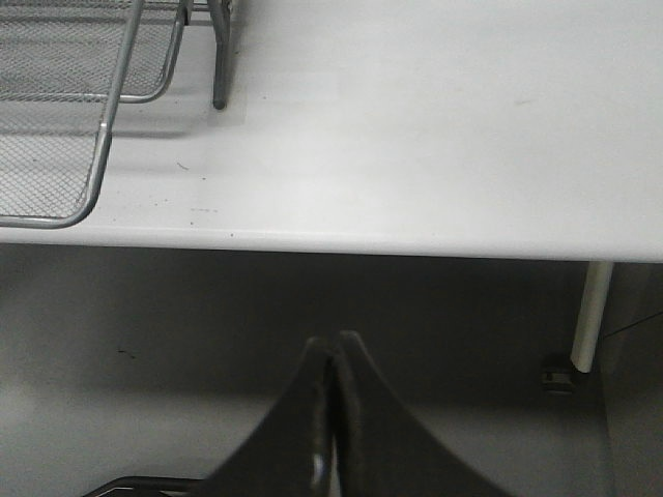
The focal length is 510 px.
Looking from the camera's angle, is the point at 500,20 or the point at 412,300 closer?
the point at 500,20

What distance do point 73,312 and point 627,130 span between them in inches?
42.25

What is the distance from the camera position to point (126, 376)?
1.043 meters

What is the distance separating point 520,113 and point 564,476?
0.802 meters

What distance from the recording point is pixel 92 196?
0.276 meters

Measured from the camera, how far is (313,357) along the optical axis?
99mm

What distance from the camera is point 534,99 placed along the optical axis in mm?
409

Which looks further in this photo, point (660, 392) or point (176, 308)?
point (176, 308)

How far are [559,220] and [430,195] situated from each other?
0.093m

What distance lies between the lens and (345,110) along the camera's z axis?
414mm

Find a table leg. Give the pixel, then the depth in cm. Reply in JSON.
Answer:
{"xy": [589, 312], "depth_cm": 87.6}

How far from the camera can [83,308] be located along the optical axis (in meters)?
1.100

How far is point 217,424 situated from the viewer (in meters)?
1.001

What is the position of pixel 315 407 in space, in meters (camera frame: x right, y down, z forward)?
(-0.002, 0.027, 0.082)

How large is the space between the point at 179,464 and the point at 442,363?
543 millimetres

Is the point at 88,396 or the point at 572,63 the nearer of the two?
the point at 572,63

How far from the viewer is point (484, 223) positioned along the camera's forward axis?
37.3 cm

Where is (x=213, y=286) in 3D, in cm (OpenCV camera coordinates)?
(-24.5, 10.7, 109.4)
